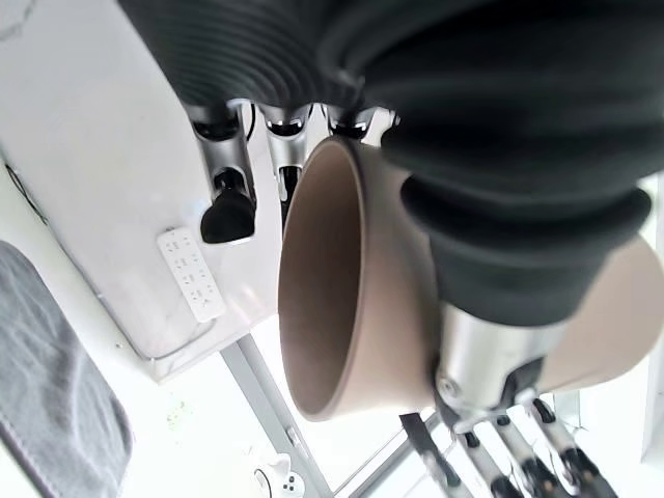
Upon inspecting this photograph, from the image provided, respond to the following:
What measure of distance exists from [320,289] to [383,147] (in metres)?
0.096

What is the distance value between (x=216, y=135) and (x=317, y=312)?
0.083 meters

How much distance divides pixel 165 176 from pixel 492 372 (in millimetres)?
743

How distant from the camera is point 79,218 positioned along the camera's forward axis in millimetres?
605

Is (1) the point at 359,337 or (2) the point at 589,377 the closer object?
(1) the point at 359,337

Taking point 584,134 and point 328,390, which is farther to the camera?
point 328,390

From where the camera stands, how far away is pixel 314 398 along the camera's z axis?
0.396ft

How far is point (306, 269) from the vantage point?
151mm

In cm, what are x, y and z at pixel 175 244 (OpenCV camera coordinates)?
(-34.4, -5.0, 68.0)

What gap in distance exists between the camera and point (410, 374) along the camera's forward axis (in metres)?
0.092

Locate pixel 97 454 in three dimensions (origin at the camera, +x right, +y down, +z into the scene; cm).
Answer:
(-22.3, 17.2, 29.6)

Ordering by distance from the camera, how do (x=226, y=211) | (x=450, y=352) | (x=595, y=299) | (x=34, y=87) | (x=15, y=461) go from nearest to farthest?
(x=450, y=352) < (x=595, y=299) < (x=226, y=211) < (x=15, y=461) < (x=34, y=87)

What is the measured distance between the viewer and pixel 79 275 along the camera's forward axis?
626 millimetres

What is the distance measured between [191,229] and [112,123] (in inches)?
9.31

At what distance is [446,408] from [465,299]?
38 mm

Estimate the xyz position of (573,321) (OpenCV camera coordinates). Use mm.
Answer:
(75, 17, 104)

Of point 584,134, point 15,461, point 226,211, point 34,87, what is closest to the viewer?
point 584,134

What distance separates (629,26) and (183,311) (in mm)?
807

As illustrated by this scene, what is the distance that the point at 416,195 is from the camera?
0.212 feet

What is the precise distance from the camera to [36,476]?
21.1 cm

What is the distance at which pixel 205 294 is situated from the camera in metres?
0.730

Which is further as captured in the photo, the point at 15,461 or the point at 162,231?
the point at 162,231

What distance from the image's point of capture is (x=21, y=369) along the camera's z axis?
0.847 ft
